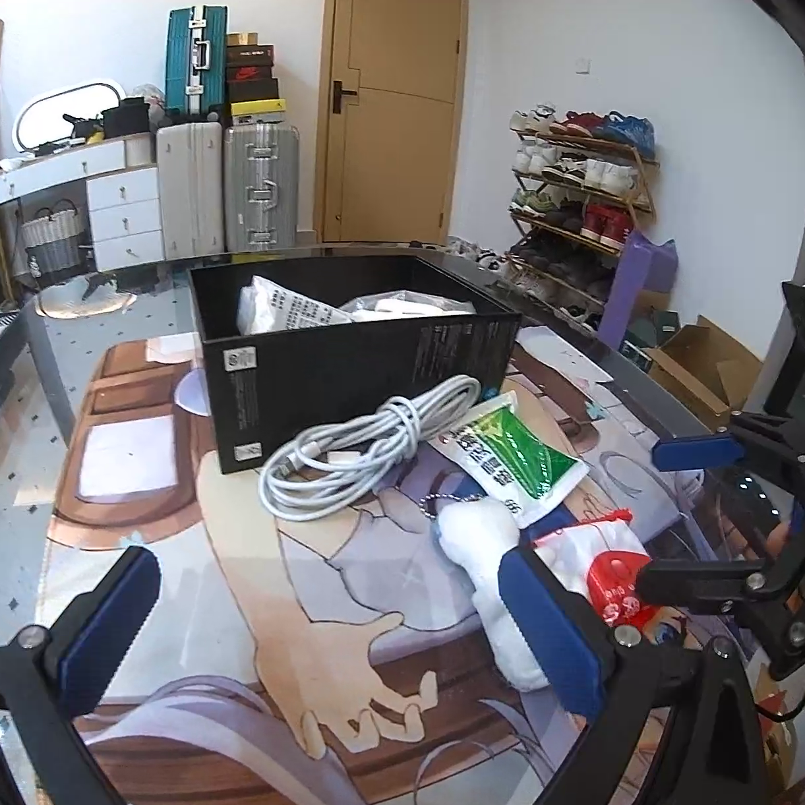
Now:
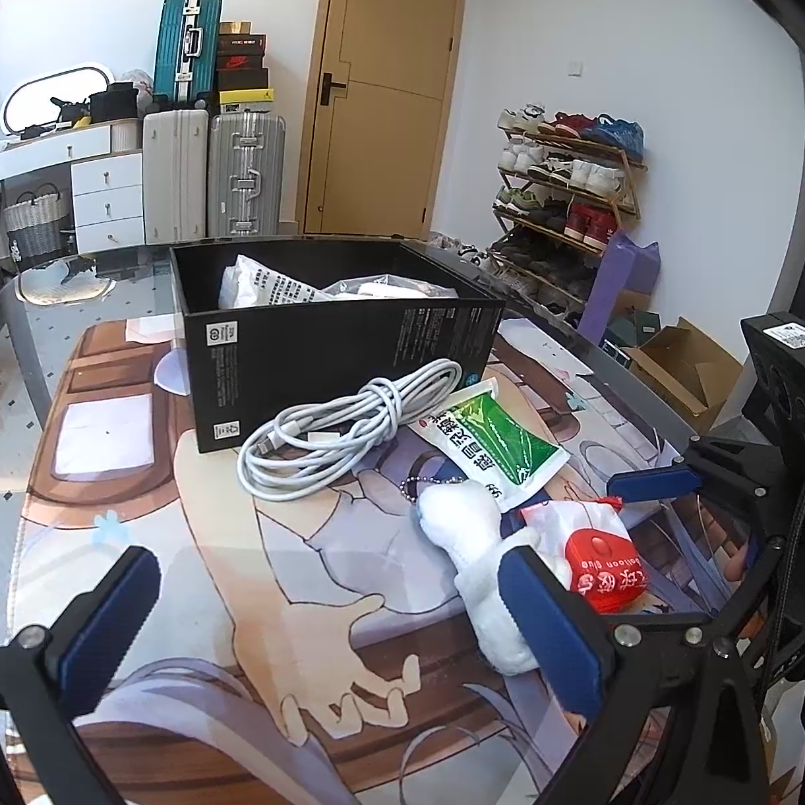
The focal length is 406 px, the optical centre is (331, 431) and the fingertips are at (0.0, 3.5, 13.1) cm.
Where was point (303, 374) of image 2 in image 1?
[322, 394]
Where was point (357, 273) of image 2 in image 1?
[373, 289]
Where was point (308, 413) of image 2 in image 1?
[328, 434]
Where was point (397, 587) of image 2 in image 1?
[416, 605]
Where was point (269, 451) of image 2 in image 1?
[290, 472]
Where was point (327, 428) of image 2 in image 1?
[347, 447]
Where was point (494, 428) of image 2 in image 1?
[513, 443]
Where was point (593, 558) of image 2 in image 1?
[615, 584]
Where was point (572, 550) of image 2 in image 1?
[594, 579]
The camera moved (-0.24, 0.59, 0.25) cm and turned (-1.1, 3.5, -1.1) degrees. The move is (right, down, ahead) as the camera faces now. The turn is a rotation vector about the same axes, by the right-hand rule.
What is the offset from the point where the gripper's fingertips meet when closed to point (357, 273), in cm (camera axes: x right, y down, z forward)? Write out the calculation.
In image 1: (373, 289)
Lens distortion: small
Corrected for the turn = (373, 289) rotated by (1.1, -3.5, 1.1) degrees = (351, 281)
Parallax in y = 281 − 273 = 8 px, too small to triangulate
Depth by eye ≈ 29.3 cm
Right of the camera ≈ 2.0 cm
Down from the camera ≈ -12.1 cm
Offset = (right, down, depth) − fingertips = (2.0, -12.1, 29.3) − (0.0, 3.5, 13.1) = (2.0, -15.6, 16.2) cm
If I closed now, would that point be between the fingertips? no
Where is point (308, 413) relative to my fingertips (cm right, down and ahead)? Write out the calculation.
In image 1: (328, 434)
Lens distortion: small
Corrected for the turn = (328, 434) rotated by (1.1, -3.5, 1.1) degrees = (303, 426)
Parallax in y = 426 − 413 = 13 px
Pixels from centre = 426 − 431 = -5 px
Depth = (focal length × move down − pixels from centre × move ahead) ÷ parallax = (406 × 0.59 − (-5) × 0.25) ÷ 13 = (239.54 − (-1.25)) ÷ 13 = 240.79 ÷ 13 = 18.5 cm
Right of the camera = (x − centre x) × depth ÷ focal length = (308 − 331) × 18.5 ÷ 406 = -1.0 cm
Down from the camera = (y − centre y) × depth ÷ focal length = (413 − 431) × 18.5 ÷ 406 = -0.8 cm
Offset = (right, down, depth) − fingertips = (-1.0, -0.8, 18.5) − (0.0, 3.5, 13.1) = (-1.0, -4.3, 5.4) cm
If I closed now, would that point be between the fingertips? no
